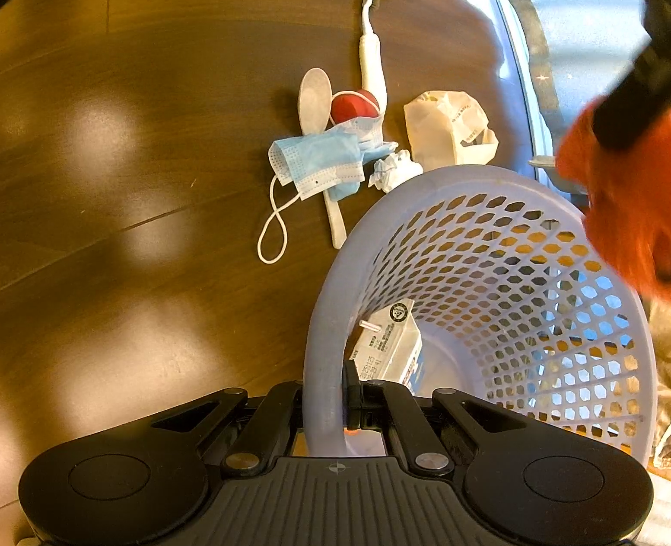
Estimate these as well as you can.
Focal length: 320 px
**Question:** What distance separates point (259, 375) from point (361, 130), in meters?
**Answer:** 0.213 m

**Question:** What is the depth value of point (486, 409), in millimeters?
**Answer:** 73 mm

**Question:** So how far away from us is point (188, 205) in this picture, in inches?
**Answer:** 7.6 in

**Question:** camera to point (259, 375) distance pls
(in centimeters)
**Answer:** 24.2 cm

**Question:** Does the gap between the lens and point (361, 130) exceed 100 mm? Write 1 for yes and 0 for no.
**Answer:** 1

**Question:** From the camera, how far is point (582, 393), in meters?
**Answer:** 0.173 m

